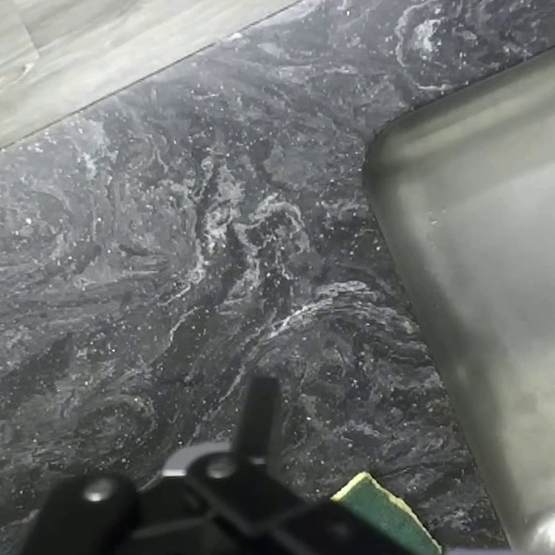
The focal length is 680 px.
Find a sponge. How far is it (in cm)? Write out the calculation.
Location: (363, 495)
Opposite edges: (347, 484), (441, 547)
Apparent size = √((441 - 347)² + (547 - 484)²) = 113 px
True size ≈ 8.0 cm
Distance = focal length · true size / apparent size = 680 · 8.0 / 113 = 48.1 cm
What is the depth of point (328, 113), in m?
0.42
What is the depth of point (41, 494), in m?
0.50
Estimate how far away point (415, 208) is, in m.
0.56
